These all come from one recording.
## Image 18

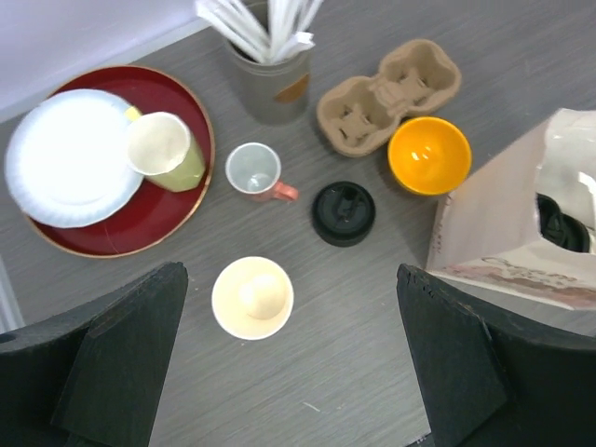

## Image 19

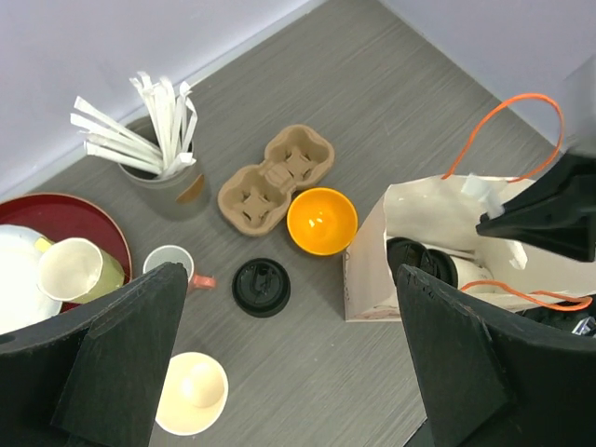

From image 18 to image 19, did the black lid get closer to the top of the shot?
No
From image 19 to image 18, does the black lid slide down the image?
No
